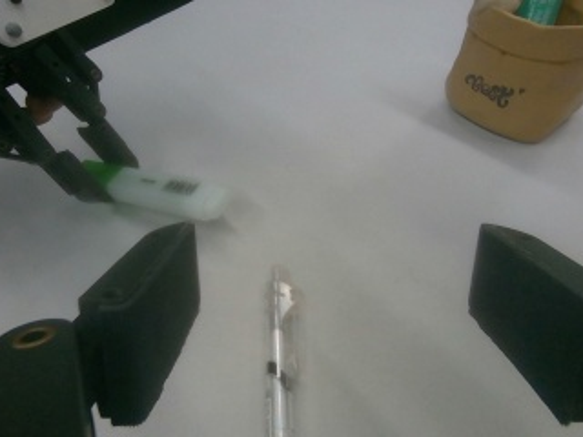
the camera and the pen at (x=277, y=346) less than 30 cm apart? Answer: yep
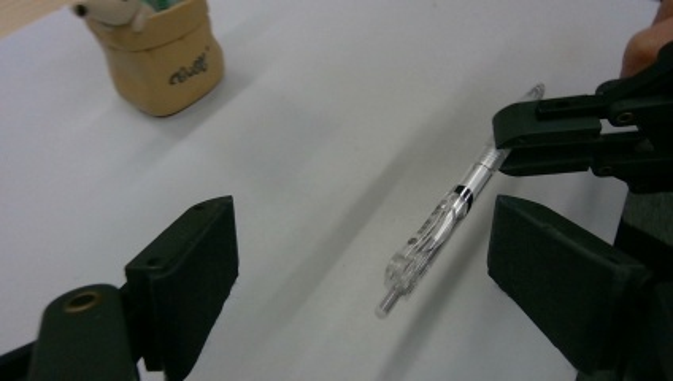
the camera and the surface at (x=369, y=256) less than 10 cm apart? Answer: nope
